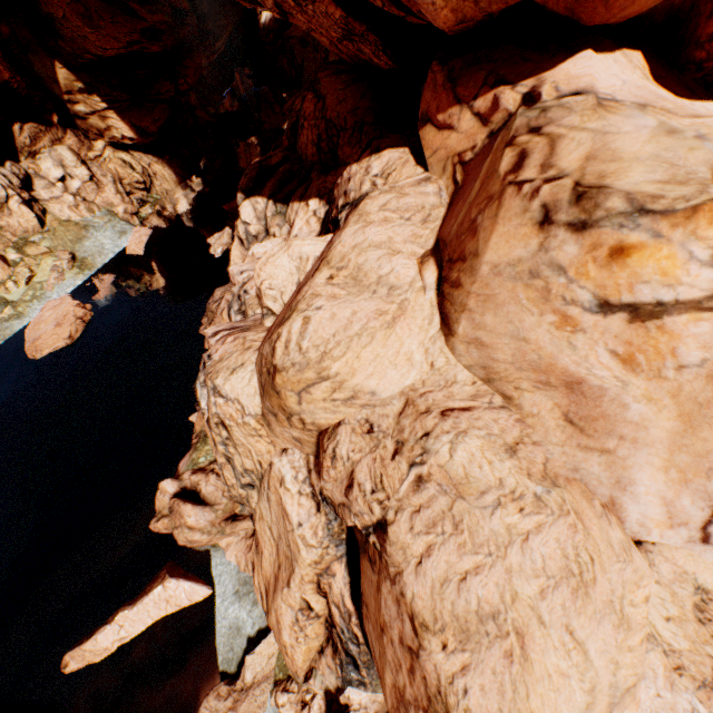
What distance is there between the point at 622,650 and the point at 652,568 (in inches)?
68.9

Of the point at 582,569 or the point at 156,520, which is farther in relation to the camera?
the point at 156,520

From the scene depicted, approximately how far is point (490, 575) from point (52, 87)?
3943cm

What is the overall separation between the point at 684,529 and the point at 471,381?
3.78 m

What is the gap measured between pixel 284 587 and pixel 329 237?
33.0 feet

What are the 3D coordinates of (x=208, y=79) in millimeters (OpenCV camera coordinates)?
(-21674, -40648, 52344)

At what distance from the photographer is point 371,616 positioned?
6.52m

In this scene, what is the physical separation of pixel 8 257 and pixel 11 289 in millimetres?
2775

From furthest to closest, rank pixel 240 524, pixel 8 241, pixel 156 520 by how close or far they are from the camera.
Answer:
pixel 8 241 → pixel 156 520 → pixel 240 524

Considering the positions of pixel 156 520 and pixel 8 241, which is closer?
pixel 156 520

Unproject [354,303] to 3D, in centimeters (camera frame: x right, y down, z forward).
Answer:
(-4, -114, 771)

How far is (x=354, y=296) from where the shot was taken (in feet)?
25.6

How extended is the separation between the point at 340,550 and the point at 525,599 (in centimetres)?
495

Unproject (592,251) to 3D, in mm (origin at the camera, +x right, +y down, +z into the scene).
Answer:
(3444, -1539, 5211)

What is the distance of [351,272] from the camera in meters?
8.16

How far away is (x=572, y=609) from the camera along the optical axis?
453 cm

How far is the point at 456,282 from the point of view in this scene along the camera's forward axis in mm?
7043

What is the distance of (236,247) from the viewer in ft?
63.2

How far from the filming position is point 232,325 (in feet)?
41.7

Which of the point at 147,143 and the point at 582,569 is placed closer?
the point at 582,569

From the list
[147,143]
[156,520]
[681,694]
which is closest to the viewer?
[681,694]

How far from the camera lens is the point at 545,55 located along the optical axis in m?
8.26

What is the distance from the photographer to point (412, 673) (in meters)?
4.97
